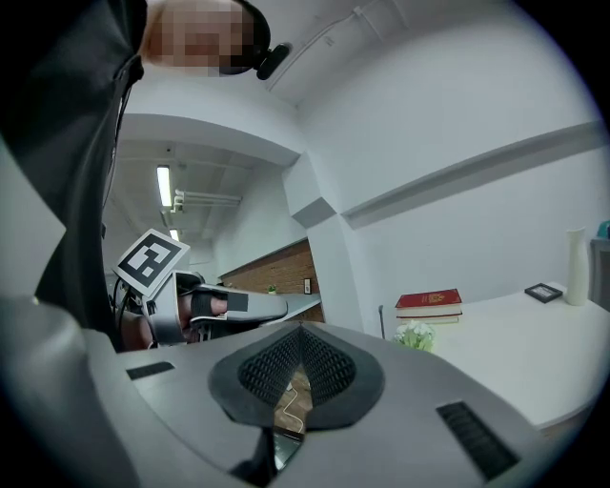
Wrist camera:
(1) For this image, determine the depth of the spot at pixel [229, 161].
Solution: 2.17 meters
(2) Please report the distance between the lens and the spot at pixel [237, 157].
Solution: 2.16 meters
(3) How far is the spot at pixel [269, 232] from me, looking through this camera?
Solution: 2.13 meters
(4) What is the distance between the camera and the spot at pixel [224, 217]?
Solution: 3.82 meters
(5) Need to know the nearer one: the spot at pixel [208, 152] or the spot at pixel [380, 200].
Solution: the spot at pixel [380, 200]
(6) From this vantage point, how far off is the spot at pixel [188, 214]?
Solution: 3.17 meters
